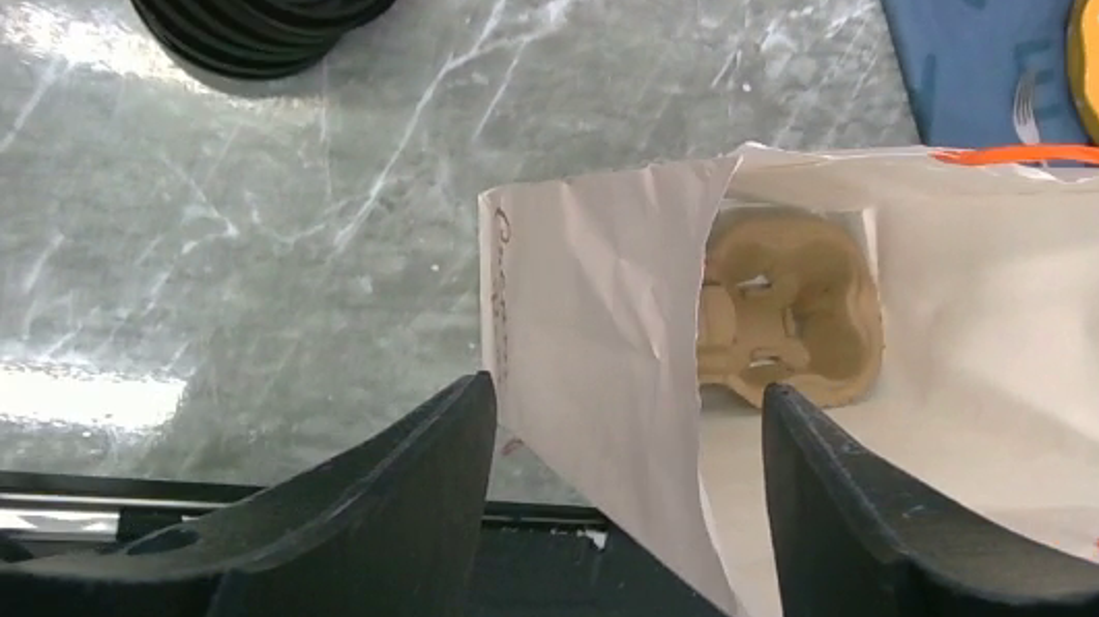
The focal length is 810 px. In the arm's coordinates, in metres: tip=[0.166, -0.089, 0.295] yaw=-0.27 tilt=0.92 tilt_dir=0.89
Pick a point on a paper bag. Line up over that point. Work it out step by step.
Paper bag: pixel (1087, 373)
Spot straight below the gripper: (387, 299)
Offset right in the image ~ 0.244 m
Offset up in the image ~ -0.024 m
Image right, in the arm's axes = (cos(yaw), sin(yaw)) = (cos(-0.27), sin(-0.27)) = (0.964, -0.267)
Image up, in the arm's axes = (-sin(yaw), cos(yaw)) = (0.267, 0.964)
Move = offset right * image right + offset up * image up = 0.244 * (0.964, -0.267) + (-0.024) * (0.267, 0.964) = (0.229, -0.088) m
New position = tip + move = (0.166, -0.089) + (0.229, -0.088) = (0.395, -0.177) m
Length of the move = sqrt(0.229**2 + (-0.088)**2) = 0.245 m
Already lined up (within 0.02 m)? 0.245 >= 0.02, so no
